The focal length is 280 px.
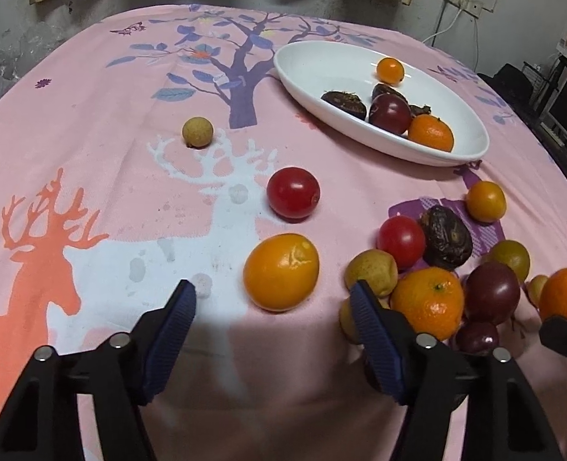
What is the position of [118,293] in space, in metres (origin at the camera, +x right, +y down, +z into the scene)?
(-0.085, 0.034, 0.125)

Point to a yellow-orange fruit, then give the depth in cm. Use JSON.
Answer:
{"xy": [281, 271], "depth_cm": 11.9}

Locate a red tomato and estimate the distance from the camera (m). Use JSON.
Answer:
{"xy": [293, 192], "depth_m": 0.158}

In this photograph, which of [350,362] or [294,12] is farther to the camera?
[294,12]

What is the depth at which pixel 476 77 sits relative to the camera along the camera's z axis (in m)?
0.489

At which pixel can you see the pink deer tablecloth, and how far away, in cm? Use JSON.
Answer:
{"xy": [47, 197], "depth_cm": 14.2}

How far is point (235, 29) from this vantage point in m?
0.364

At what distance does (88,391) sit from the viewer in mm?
58

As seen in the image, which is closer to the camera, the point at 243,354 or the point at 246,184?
the point at 243,354

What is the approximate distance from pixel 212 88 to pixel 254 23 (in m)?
0.247

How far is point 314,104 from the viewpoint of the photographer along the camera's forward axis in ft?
0.665

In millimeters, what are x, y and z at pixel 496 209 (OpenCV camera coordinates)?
(179, -15, 186)

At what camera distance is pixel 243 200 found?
6.91 inches

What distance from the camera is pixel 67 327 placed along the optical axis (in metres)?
0.106

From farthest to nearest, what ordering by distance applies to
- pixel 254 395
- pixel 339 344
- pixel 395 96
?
pixel 395 96
pixel 339 344
pixel 254 395

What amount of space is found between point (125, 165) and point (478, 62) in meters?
1.465

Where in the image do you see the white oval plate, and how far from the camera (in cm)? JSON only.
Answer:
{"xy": [321, 64], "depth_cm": 31.0}

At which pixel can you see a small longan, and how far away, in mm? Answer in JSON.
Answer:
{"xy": [198, 132], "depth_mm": 191}

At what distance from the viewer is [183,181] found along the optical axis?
0.176 meters

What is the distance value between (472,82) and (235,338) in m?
0.674

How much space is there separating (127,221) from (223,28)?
38.6 centimetres

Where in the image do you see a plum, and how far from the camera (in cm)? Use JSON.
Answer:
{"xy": [390, 114], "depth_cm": 21.1}

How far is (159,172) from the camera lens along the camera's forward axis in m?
0.177
